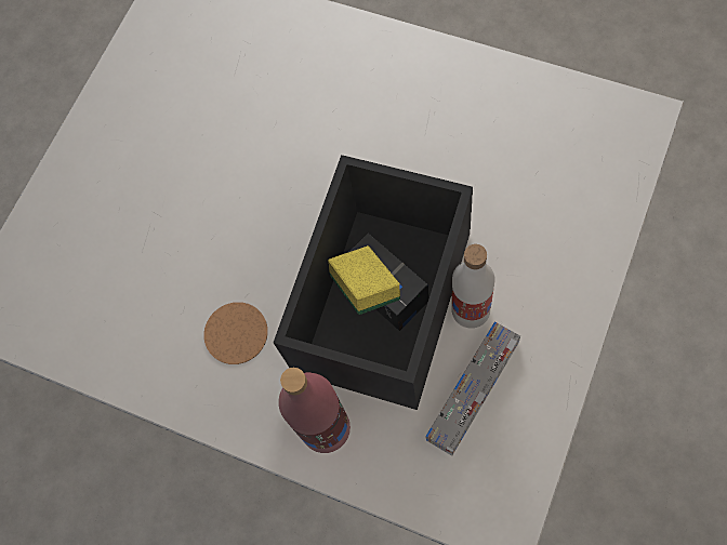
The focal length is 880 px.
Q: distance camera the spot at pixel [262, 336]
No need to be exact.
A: That's 1.4 m.
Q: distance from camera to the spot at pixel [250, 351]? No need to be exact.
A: The spot at pixel [250, 351] sits about 1.4 m away.
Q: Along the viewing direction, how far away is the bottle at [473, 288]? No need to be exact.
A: It's 1.2 m away.
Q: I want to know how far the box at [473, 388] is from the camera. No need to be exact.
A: 1.3 m or so.
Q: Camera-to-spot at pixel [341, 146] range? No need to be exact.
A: Somewhere near 1.5 m.
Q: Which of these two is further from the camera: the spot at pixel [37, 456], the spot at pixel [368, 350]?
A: It would be the spot at pixel [37, 456].
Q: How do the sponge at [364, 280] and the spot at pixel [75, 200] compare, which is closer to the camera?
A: Looks like the sponge at [364, 280].
